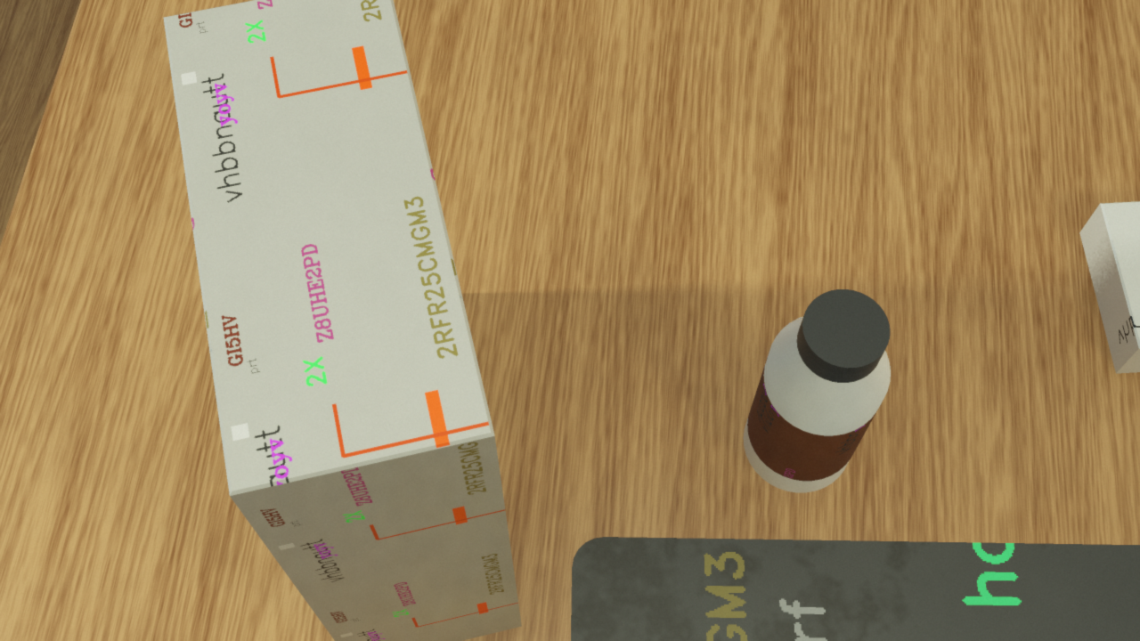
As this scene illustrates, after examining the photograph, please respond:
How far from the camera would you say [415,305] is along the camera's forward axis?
1.150 feet

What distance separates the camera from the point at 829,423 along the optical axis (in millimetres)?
479

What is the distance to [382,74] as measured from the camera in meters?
0.383

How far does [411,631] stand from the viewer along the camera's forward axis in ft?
1.609

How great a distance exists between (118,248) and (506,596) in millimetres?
252

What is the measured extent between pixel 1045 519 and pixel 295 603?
30.4cm

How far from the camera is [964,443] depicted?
1.831 ft

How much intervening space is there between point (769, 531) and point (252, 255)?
0.268 m

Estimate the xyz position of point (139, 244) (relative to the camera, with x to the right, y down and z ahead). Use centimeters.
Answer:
(-19.3, -3.4, 59.9)

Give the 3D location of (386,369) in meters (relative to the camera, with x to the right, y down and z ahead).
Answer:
(-0.047, 0.013, 0.343)

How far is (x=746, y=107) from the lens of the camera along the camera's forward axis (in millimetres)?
631

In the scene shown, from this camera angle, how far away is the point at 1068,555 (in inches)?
21.15

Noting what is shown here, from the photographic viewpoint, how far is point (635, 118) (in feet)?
2.062

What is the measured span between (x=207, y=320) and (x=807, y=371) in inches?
8.49

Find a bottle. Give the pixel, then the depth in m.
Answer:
(818, 392), 0.471 m

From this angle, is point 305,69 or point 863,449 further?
point 863,449

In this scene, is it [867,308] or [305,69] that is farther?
[867,308]

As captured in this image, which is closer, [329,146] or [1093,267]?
[329,146]
